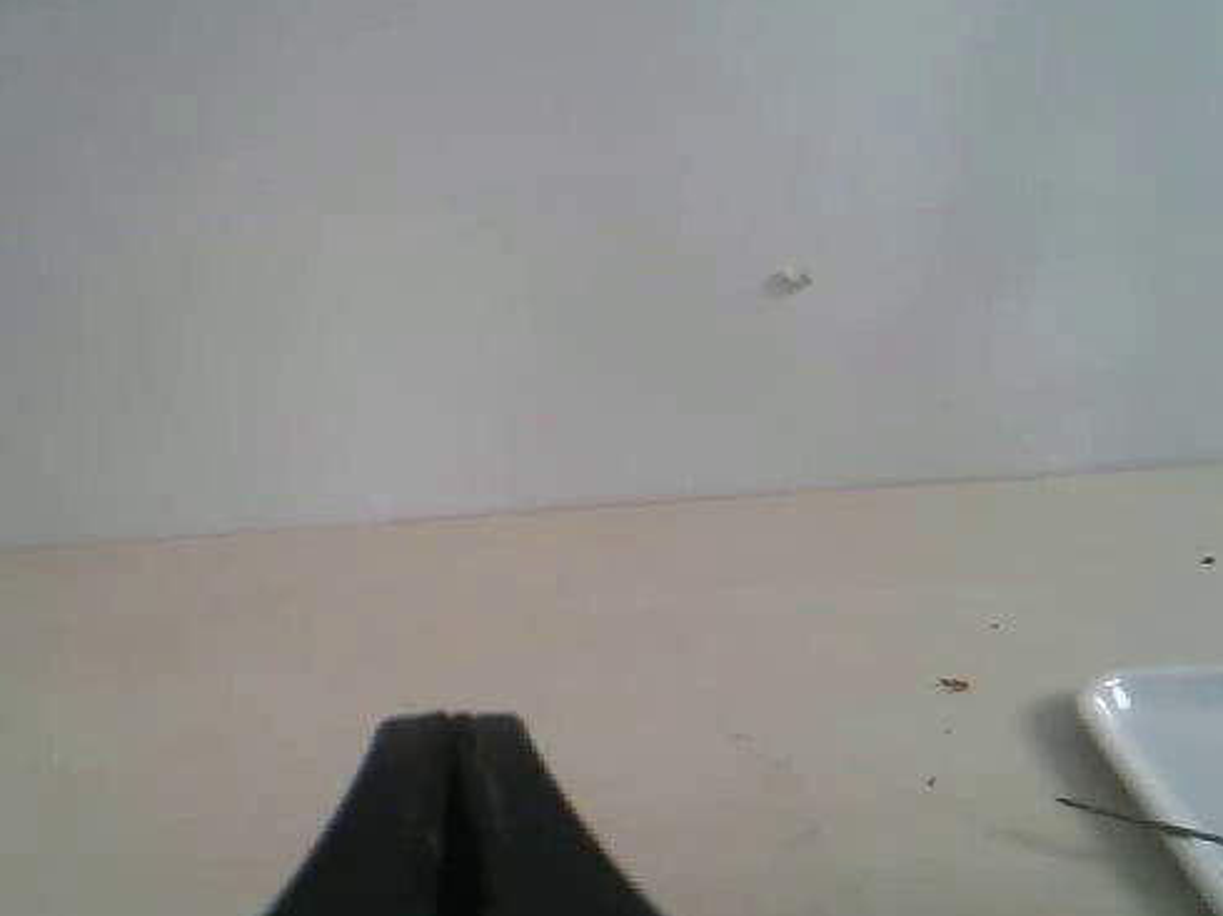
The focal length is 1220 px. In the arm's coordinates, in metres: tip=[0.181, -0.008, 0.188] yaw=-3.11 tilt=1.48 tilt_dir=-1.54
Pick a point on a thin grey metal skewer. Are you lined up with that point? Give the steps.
Thin grey metal skewer: pixel (1166, 827)
Where the gripper would land if lowered straight down: below the image
Gap right in the image ≈ 0.232 m
Gap up in the image ≈ 0.230 m
Image right, in the arm's axes = (cos(yaw), sin(yaw)) = (cos(-3.11), sin(-3.11)) = (-1.000, -0.032)
Image up, in the arm's axes = (-sin(yaw), cos(yaw)) = (0.032, -1.000)
Move = gap right * image right + gap up * image up = 0.232 * (-1.000, -0.032) + 0.230 * (0.032, -1.000) = (-0.225, -0.237) m
New position = tip + move = (0.181, -0.008) + (-0.225, -0.237) = (-0.044, -0.245) m
Distance to move = sqrt((-0.225)^2 + (-0.237)^2) = 0.327 m
Lined up (within 0.02 m)? 0.327 >= 0.02, so no
